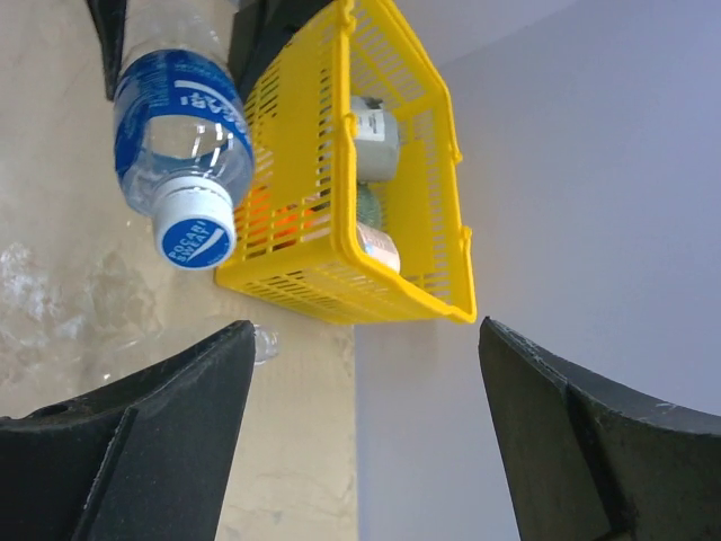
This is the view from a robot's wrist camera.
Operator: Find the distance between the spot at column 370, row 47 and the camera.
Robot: 27.4 inches
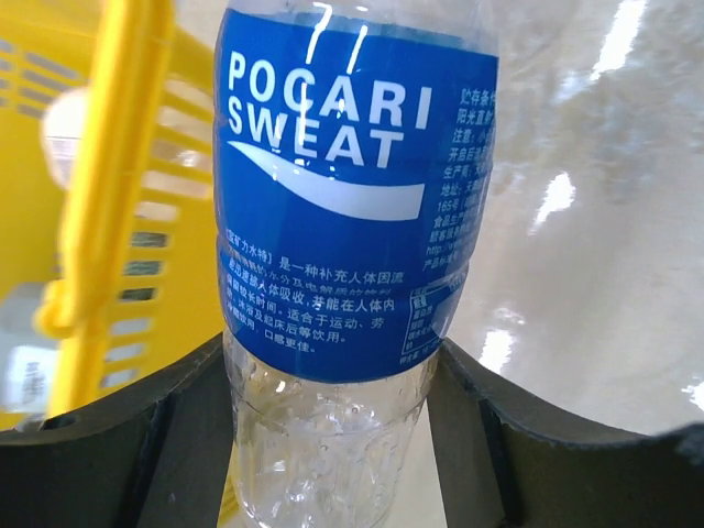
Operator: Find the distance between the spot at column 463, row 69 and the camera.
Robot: 2.9 inches
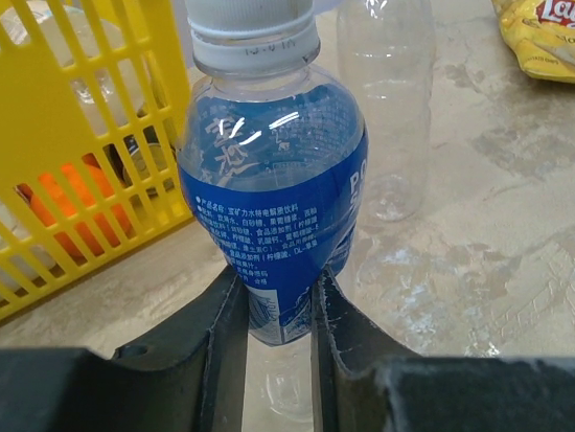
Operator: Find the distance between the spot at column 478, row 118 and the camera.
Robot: 16.2 inches
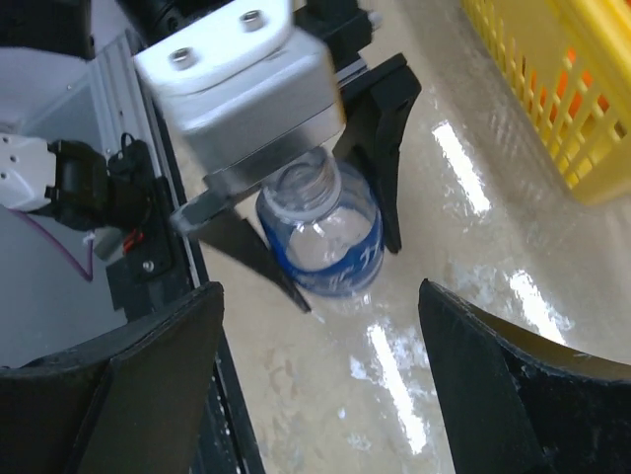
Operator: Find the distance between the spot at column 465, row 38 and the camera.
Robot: 15.6 inches
